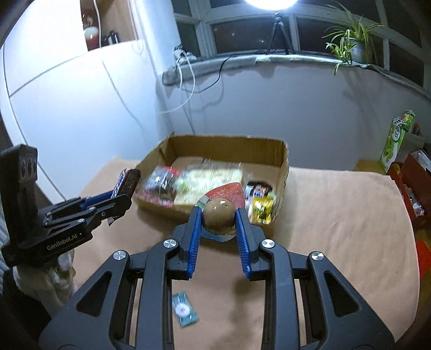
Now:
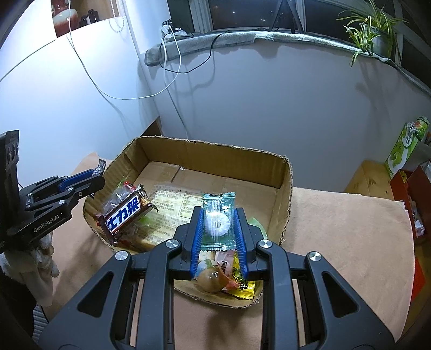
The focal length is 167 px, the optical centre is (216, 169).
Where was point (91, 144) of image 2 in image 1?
[116, 150]
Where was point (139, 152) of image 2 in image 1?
[170, 148]
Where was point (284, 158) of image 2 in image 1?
[281, 141]
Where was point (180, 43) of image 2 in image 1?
[193, 66]
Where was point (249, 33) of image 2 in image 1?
[251, 57]
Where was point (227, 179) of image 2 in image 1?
[241, 163]
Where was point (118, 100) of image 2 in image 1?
[140, 114]
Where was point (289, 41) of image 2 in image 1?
[283, 62]
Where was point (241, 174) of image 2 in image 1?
[252, 158]
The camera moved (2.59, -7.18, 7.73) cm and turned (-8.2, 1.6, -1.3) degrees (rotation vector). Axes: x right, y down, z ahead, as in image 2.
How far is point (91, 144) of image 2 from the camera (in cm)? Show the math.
Same point in image 1: (116, 150)
Lens distortion: too large to triangulate
Depth by eye ~ 42.3 cm
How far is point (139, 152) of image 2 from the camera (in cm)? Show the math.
Same point in image 1: (170, 148)
Lens distortion: too large to triangulate
Depth by eye ~ 28.1 cm
